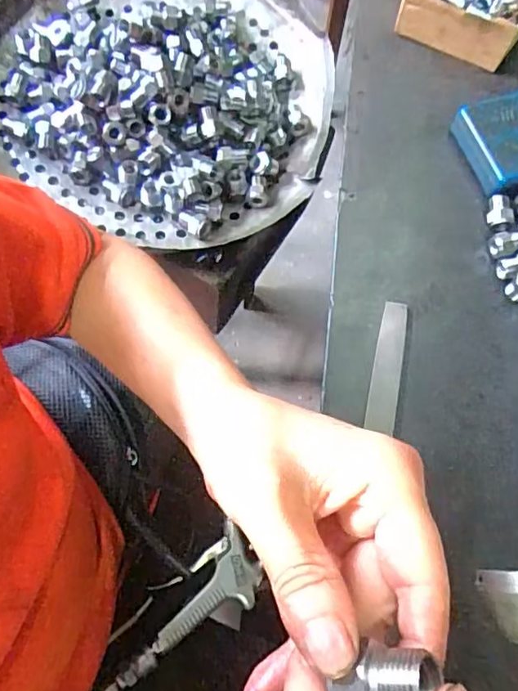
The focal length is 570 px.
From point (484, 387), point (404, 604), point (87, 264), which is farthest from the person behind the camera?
point (484, 387)

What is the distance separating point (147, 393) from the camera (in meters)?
0.31

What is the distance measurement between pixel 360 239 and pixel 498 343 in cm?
15.0

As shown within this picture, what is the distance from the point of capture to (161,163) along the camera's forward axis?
1.859 feet

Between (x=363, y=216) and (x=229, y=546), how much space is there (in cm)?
33.5

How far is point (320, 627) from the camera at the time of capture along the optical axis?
16.7 centimetres

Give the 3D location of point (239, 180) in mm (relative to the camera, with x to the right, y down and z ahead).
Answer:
(-20, -168, 577)

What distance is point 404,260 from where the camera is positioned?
1.690ft

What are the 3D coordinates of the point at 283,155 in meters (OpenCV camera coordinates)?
(0.026, -0.201, 0.604)

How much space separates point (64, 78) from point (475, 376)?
1.664 feet

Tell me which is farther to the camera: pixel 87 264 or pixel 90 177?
pixel 90 177

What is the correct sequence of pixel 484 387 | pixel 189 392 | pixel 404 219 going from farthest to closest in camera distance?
pixel 404 219 > pixel 484 387 > pixel 189 392

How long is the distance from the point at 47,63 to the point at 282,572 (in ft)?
1.98

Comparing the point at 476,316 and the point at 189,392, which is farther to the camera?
the point at 476,316

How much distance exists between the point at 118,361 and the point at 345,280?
0.25 m

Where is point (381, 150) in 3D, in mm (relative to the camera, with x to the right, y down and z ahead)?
(120, -191, 563)

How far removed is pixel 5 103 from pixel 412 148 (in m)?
0.42

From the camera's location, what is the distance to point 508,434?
0.47 m

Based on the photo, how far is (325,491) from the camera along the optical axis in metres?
0.19

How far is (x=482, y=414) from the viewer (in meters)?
0.47

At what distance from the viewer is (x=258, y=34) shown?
64.9 centimetres

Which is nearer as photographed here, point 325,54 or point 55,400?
point 55,400

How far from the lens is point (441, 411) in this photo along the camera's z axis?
475 mm
